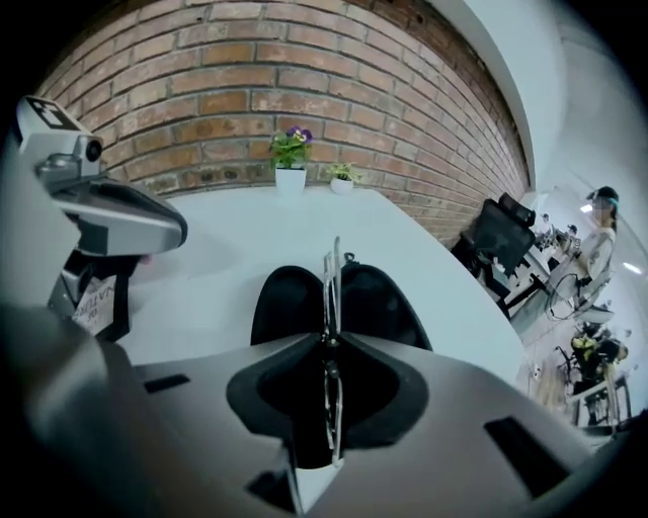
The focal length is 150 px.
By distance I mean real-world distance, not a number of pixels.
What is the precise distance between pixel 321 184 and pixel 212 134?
1.058ft

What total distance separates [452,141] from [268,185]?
29.31 inches

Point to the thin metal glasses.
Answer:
(331, 275)

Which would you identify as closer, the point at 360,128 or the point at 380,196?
the point at 360,128

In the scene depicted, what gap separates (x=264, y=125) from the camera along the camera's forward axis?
0.279 m

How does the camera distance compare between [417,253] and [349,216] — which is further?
[349,216]

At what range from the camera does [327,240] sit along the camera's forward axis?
255 mm

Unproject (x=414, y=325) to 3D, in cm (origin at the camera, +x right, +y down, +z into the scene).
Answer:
(8.2, 6.5, 12.6)

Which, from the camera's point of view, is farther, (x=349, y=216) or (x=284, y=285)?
(x=349, y=216)

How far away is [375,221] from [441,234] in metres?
0.943

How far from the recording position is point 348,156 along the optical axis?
40.2cm

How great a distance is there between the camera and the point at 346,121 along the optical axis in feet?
1.077

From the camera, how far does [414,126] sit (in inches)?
14.75

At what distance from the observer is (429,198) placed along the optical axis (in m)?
0.646

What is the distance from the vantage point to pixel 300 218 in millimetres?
290

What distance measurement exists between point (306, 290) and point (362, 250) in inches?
5.32

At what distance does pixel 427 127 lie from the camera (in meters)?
0.384

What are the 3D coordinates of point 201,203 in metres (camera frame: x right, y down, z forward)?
(-0.289, -0.122, 0.282)

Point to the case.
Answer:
(286, 298)
